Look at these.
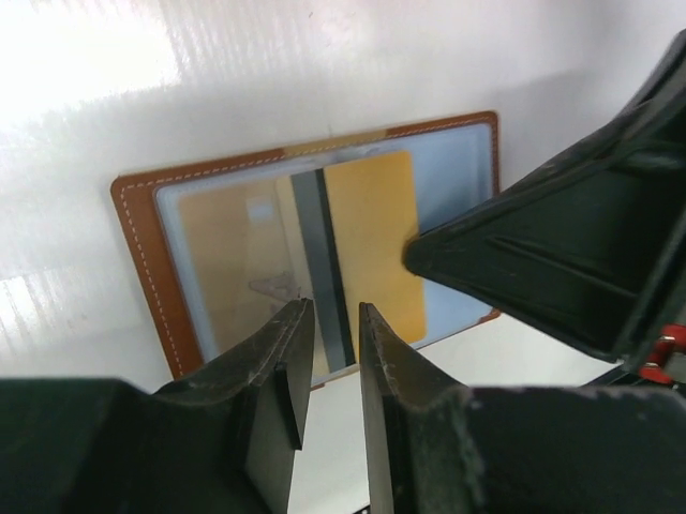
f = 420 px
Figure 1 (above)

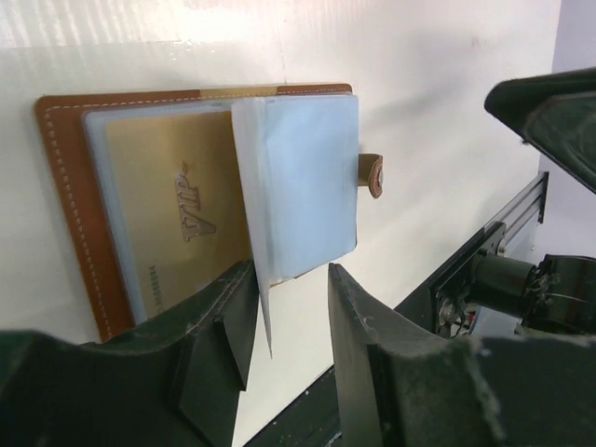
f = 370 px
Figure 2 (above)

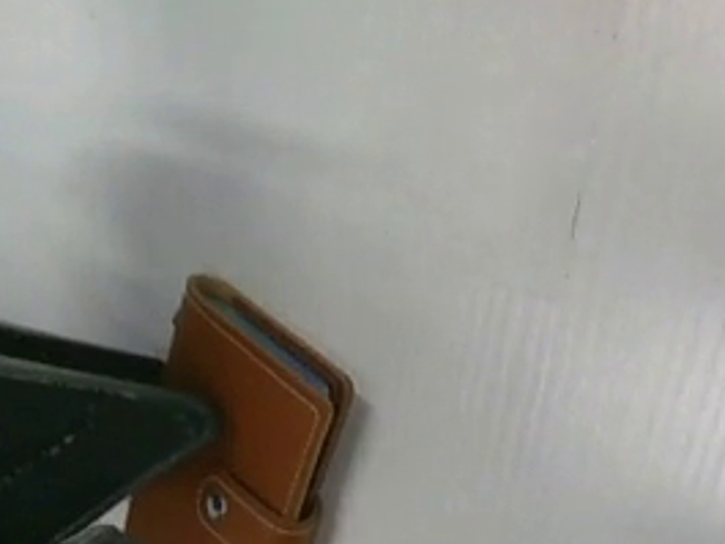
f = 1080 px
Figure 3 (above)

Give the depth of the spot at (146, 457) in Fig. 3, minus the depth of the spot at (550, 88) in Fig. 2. 179 millimeters
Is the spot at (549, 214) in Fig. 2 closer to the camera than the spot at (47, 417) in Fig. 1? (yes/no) no
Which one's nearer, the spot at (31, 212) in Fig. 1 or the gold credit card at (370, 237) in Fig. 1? the spot at (31, 212) in Fig. 1
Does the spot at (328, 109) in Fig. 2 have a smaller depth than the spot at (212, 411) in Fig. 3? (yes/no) yes
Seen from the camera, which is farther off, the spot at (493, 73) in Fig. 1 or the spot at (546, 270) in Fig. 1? the spot at (493, 73) in Fig. 1
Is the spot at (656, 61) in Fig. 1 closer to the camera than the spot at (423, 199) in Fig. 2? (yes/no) yes
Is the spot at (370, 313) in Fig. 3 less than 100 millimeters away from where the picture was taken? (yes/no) no
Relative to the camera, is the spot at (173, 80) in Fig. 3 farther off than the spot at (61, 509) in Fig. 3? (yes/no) yes
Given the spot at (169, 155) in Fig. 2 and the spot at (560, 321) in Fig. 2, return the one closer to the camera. the spot at (169, 155) in Fig. 2
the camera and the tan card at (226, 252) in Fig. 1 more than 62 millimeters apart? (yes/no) yes
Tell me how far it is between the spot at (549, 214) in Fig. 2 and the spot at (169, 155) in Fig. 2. approximately 700 millimeters
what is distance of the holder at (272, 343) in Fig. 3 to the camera approximately 326 millimeters
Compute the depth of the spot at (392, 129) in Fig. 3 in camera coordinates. approximately 297 millimeters
